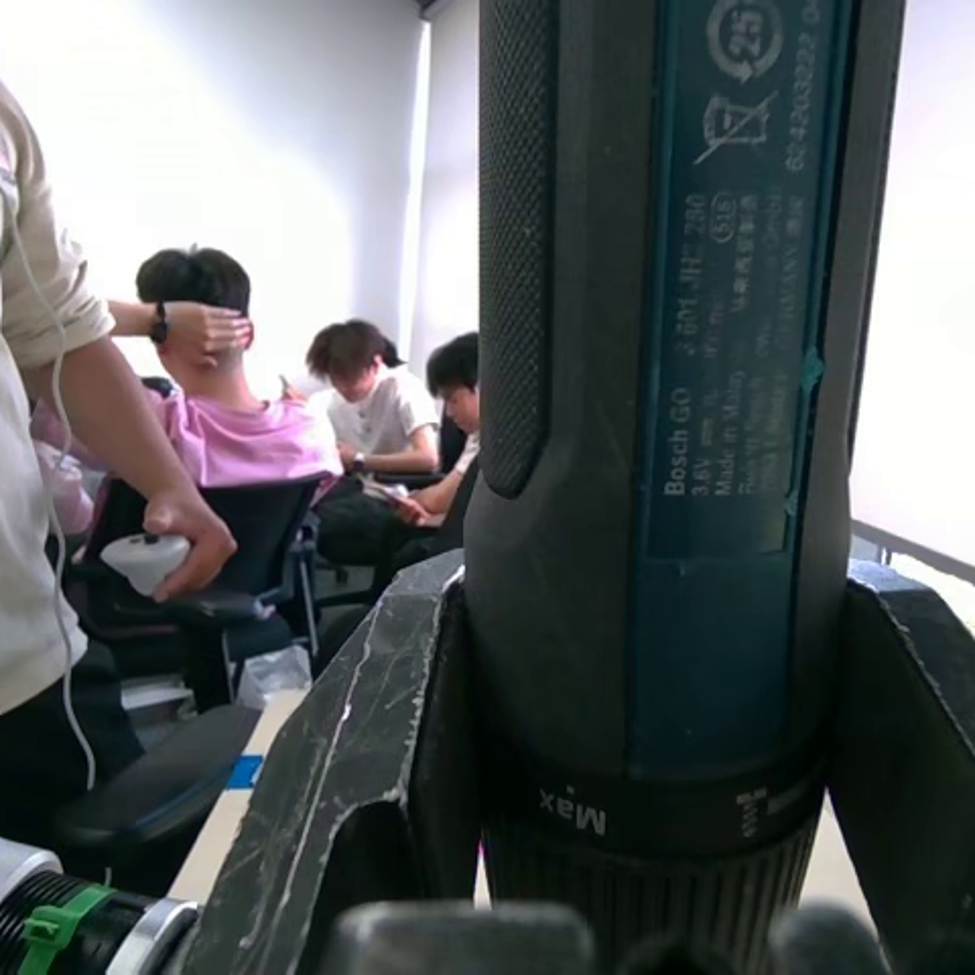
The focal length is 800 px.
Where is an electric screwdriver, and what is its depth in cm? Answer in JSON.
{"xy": [683, 153], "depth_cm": 5.8}
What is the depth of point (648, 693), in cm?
6.9
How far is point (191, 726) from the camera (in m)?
0.806
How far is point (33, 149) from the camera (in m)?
0.763
